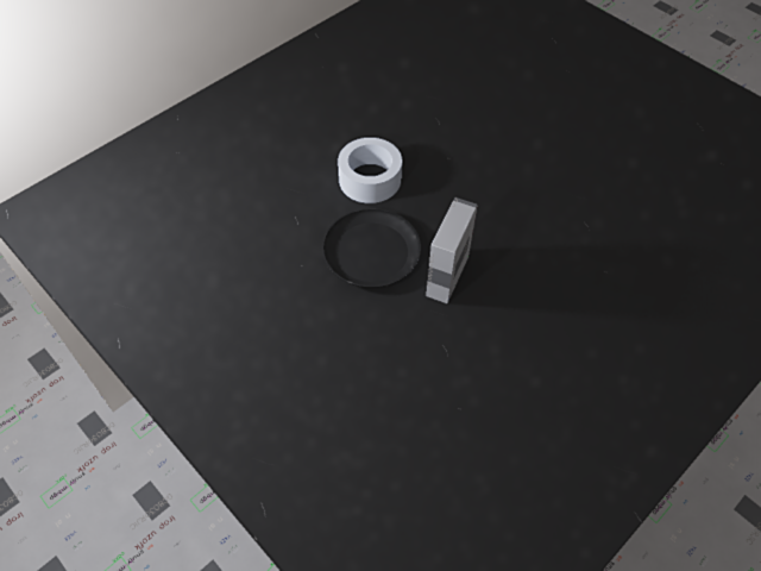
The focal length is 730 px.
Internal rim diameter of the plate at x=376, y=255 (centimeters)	15
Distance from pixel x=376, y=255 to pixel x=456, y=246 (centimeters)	19
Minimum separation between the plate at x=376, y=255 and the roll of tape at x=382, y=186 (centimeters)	3
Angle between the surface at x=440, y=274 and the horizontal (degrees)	90
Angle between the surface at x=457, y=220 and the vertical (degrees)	90
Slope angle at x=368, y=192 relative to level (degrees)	90
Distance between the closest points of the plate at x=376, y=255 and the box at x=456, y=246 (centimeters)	3
